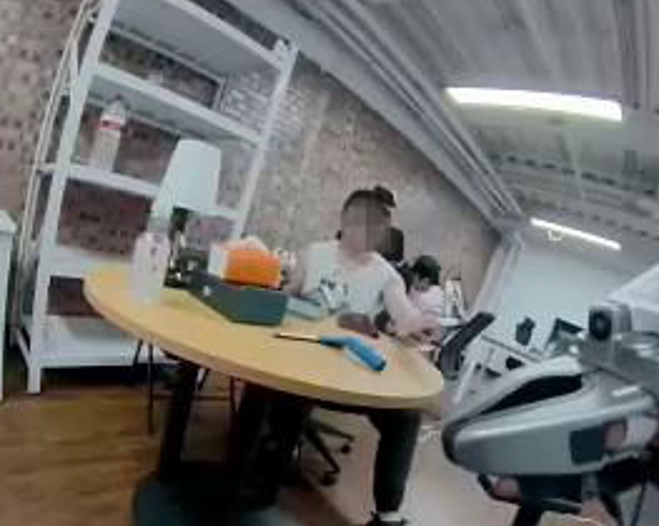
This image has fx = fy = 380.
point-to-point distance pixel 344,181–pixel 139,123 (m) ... 1.97
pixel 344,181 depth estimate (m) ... 3.68
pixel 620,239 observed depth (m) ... 5.16
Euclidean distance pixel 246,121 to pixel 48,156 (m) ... 1.38
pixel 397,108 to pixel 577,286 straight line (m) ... 3.94
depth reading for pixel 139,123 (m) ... 2.15
